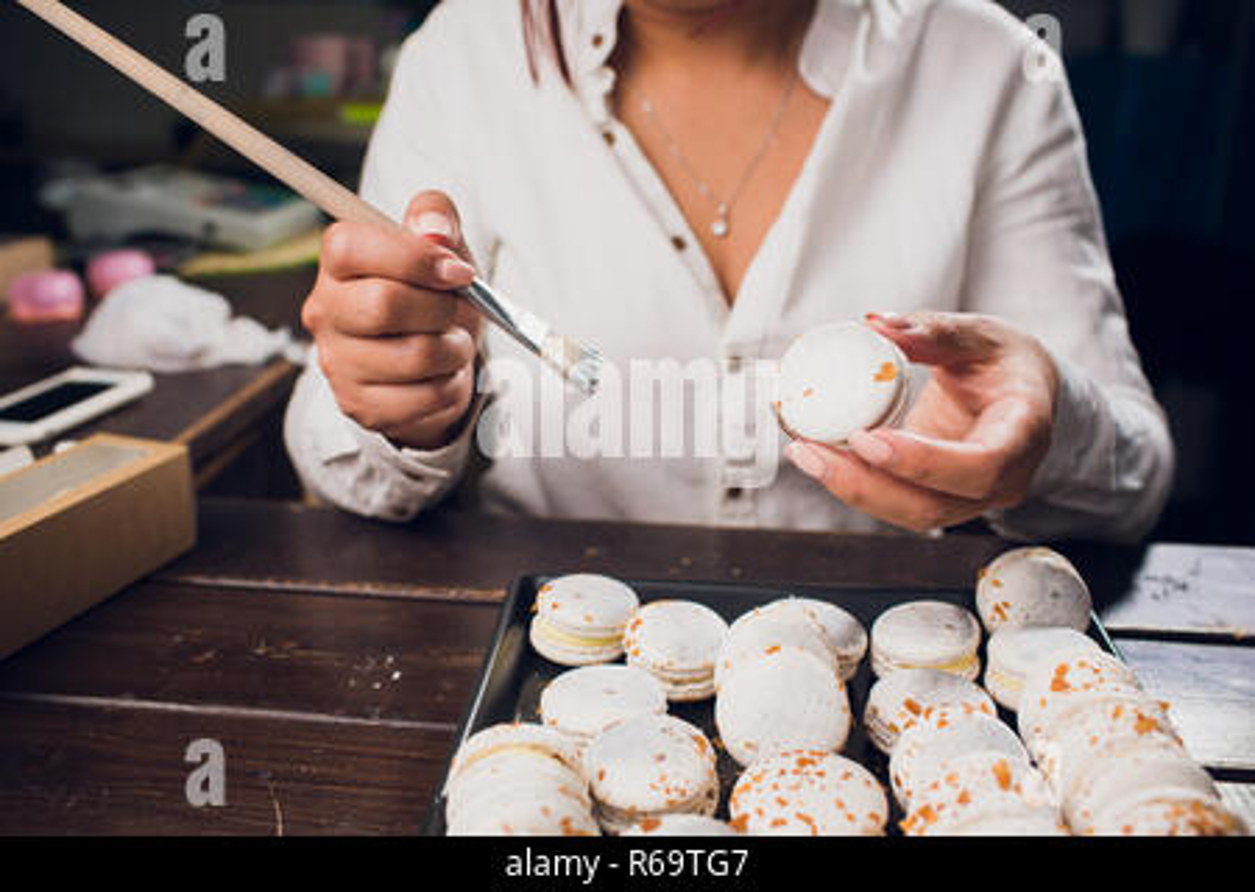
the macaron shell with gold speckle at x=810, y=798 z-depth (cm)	45.4
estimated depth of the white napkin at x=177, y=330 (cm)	84.1
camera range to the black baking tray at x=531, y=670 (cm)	54.4
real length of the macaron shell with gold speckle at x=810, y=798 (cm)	4.8
